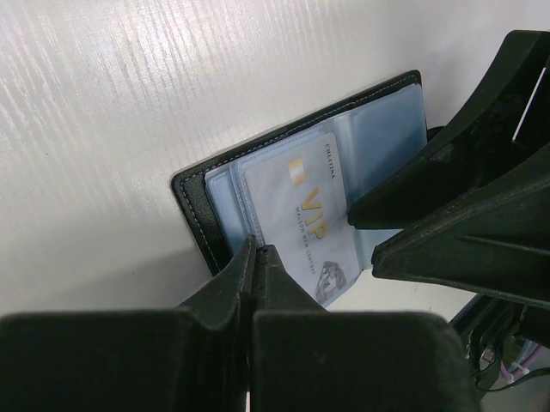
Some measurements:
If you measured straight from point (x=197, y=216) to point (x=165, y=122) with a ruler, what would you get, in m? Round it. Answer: 0.04 m.
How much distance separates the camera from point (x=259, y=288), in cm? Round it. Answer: 9 cm.
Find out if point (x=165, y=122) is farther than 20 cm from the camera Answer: No.
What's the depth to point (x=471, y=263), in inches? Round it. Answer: 5 in.
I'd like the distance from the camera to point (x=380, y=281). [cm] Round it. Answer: 23 cm.
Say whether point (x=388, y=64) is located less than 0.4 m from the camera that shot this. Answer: Yes.
